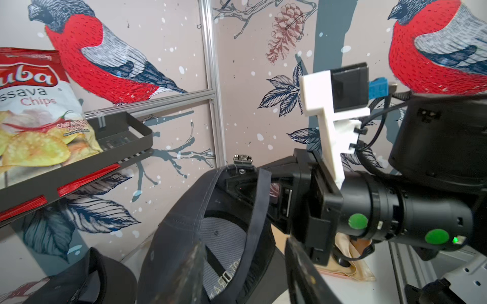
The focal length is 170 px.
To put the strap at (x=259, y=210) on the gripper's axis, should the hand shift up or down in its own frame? Down
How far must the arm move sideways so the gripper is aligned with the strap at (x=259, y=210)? Right: 1.5 cm
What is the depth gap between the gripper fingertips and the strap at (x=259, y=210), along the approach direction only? 4.8 cm
